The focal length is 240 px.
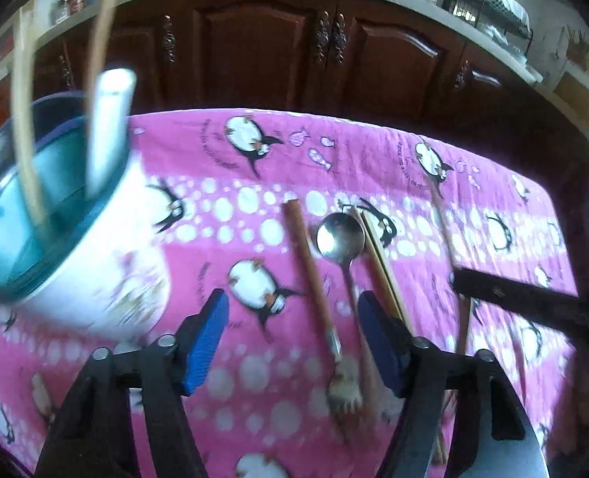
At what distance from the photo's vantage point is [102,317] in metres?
0.085

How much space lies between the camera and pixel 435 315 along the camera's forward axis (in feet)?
0.555

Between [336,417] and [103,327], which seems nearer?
[103,327]

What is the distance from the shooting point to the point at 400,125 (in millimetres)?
665

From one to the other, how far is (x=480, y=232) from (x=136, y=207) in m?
0.311

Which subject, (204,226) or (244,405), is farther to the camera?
(204,226)

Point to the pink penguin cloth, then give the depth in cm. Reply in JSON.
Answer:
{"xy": [257, 168], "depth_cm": 21.0}

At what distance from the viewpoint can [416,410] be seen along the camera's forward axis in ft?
0.158

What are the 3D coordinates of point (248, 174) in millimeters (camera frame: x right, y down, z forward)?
(-42, -58, 210)

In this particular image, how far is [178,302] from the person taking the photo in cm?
15.6

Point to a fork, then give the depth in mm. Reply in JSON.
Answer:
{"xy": [344, 392], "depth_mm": 133}

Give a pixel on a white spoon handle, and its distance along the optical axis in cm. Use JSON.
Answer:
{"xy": [108, 125], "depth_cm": 7.1}

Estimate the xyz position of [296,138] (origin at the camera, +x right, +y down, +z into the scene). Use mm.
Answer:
(2, -92, 209)

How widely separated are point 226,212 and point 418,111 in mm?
718

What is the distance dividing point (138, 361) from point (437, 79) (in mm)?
838

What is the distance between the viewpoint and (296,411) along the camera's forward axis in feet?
0.405

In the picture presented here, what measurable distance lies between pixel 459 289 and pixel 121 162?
0.199m

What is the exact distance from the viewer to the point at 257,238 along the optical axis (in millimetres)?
190

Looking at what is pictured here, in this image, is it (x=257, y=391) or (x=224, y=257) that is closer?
(x=257, y=391)

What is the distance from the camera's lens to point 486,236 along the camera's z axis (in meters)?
0.218
